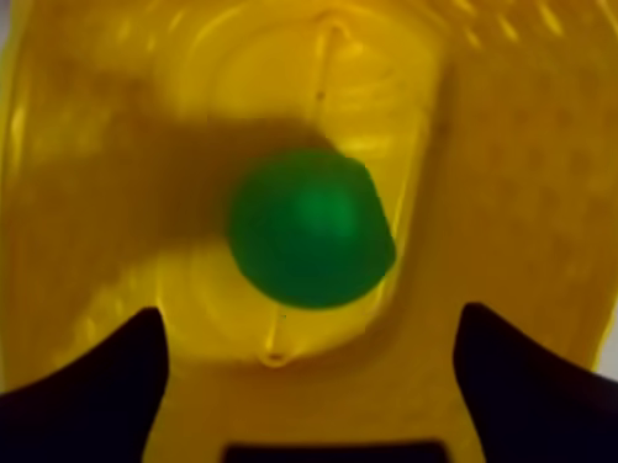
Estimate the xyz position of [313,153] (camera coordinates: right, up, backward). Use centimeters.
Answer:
(0.2, 3.5, -21.2)

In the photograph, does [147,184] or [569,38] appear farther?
[147,184]

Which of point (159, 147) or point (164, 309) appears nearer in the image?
point (159, 147)

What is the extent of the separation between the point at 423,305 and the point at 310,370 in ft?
0.221

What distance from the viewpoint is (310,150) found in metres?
0.214

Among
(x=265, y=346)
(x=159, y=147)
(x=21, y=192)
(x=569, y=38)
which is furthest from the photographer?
(x=265, y=346)

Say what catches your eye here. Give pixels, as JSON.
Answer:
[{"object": "green toy pear", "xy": [311, 228]}]

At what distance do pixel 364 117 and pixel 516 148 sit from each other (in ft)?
0.234

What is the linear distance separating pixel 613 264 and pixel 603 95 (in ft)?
0.185

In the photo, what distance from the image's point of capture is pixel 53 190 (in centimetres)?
13.1

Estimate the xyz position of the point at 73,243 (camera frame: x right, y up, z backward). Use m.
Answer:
(-0.079, -0.004, -0.146)

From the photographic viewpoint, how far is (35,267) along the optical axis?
0.126 metres

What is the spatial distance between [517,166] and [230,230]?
12.7 cm

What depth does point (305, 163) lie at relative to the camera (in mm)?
207

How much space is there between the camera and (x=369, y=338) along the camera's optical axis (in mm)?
240

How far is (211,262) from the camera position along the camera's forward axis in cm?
22.3

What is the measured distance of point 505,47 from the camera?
167 mm

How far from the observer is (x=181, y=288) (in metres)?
0.220
